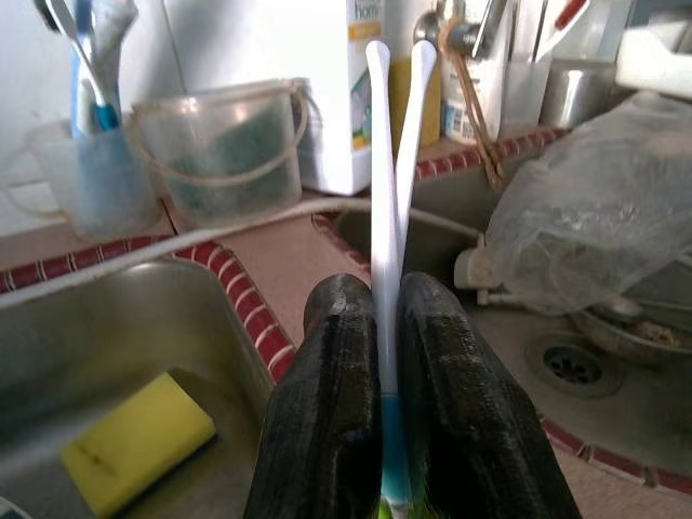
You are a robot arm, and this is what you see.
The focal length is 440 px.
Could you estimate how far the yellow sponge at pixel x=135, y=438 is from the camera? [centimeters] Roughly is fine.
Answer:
Approx. 32 cm
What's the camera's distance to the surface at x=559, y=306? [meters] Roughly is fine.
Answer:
Approx. 0.39 m
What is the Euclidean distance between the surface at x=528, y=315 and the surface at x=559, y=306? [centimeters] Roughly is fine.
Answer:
Approx. 8 cm
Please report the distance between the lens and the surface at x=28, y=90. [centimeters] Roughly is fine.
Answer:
Approx. 31 cm
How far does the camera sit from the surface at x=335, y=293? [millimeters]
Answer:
Approx. 86 mm
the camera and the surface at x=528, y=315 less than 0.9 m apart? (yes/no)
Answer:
Yes
